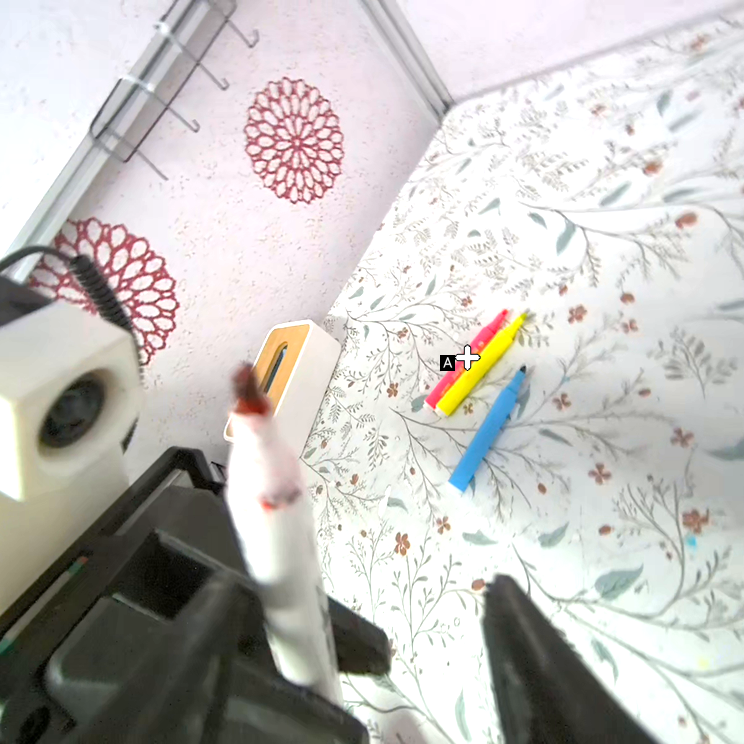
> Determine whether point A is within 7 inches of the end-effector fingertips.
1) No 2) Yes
1
